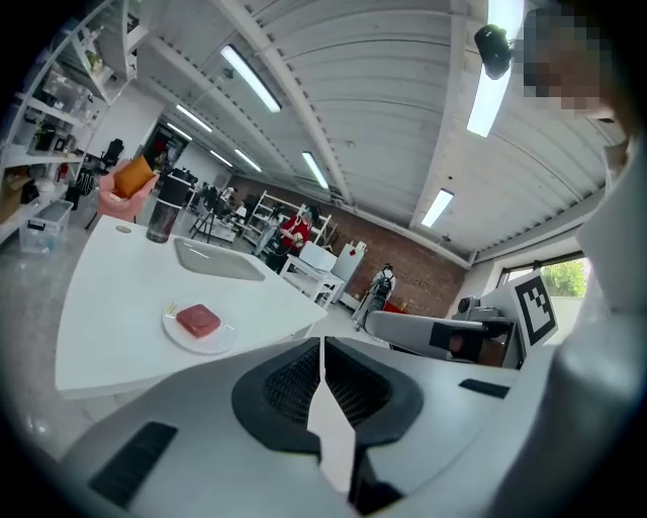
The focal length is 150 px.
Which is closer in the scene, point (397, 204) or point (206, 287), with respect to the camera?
point (206, 287)

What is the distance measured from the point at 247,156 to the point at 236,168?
1.028 m

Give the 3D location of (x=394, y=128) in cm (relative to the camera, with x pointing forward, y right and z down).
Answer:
(159.7, 97.1, -180.3)

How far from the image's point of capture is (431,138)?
1.400 m

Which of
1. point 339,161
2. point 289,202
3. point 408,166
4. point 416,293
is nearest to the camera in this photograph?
point 408,166

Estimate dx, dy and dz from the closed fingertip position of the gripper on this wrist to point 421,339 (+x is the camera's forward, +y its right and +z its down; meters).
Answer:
(0.002, 0.077, 0.016)

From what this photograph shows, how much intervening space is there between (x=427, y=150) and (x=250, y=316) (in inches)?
104.94

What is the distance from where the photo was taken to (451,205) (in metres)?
2.289

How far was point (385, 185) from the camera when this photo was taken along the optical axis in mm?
3029

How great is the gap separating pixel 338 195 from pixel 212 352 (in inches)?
184.36

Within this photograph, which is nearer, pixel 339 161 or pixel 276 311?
pixel 276 311

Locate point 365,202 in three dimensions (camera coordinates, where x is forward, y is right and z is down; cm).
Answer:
(436.0, 125.5, -174.0)

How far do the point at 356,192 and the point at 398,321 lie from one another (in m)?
4.482

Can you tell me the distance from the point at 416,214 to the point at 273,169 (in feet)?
15.468

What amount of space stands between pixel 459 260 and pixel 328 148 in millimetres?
4057

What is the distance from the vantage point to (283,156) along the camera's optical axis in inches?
155.37

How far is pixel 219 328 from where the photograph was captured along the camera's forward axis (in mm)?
271

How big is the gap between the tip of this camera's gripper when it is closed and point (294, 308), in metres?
0.530

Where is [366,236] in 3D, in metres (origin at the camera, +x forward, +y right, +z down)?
(4.290, 1.231, -0.701)

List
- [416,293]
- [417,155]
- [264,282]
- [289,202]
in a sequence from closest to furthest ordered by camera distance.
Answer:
[264,282], [417,155], [416,293], [289,202]

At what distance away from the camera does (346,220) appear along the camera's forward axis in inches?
178.85

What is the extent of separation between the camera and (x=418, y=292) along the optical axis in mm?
3596

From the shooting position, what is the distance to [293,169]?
14.777 ft

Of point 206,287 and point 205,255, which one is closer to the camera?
point 206,287

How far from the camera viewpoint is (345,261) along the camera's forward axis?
12.648 ft

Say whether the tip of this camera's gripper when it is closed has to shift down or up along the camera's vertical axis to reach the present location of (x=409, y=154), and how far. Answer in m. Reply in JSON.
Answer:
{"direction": "up", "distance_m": 1.675}

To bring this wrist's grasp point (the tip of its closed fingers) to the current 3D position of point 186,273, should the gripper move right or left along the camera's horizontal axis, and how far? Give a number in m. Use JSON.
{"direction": "left", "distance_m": 0.413}
